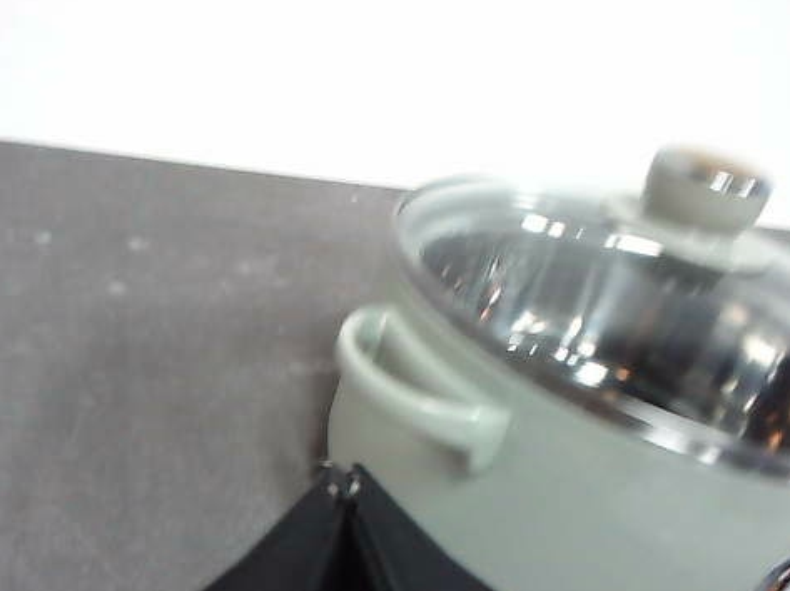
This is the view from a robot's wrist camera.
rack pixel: no rack in this image
pot position in the image: (600, 521)
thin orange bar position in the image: thin orange bar not visible
